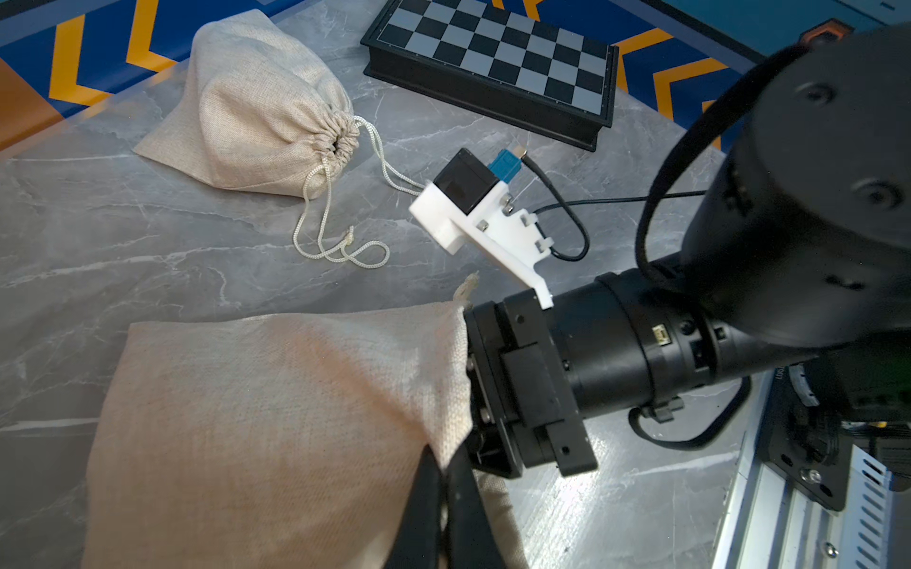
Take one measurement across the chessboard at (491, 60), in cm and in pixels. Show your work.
Real span ≈ 31.7 cm
Edges: (374, 21), (613, 101)
Span in pixels = √((613 − 374)² + (101 − 21)²) = 252 px
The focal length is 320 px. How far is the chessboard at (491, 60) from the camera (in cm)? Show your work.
Distance from the camera = focal length × real span ÷ span in pixels = 320 × 31.7 ÷ 252 = 40.3 cm
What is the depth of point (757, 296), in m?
0.095
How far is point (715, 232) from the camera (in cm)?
10.1
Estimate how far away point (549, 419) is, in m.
0.116
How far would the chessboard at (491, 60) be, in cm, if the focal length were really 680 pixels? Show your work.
Distance from the camera = focal length × real span ÷ span in pixels = 680 × 31.7 ÷ 252 = 85.5 cm
